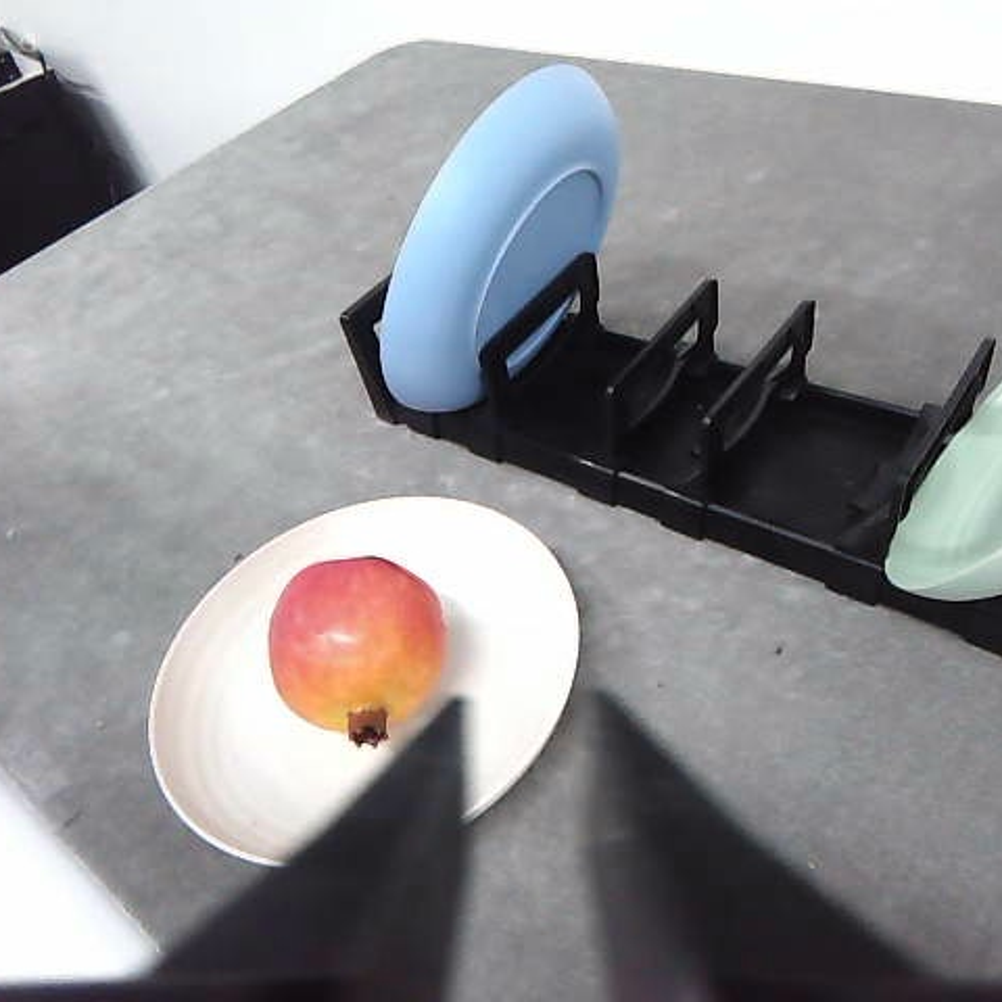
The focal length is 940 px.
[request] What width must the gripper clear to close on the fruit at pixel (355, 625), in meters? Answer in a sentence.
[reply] The breadth of the fruit at pixel (355, 625) is about 0.077 meters.
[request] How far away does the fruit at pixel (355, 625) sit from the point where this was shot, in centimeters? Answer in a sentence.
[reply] From where the picture was taken, the fruit at pixel (355, 625) is about 39.0 centimeters away.
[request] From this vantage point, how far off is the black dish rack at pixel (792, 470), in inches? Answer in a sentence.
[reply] The black dish rack at pixel (792, 470) is at a depth of 19.3 inches.
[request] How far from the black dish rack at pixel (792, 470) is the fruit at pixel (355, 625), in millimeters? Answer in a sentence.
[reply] A straight line from the fruit at pixel (355, 625) to the black dish rack at pixel (792, 470) would be 241 millimeters long.
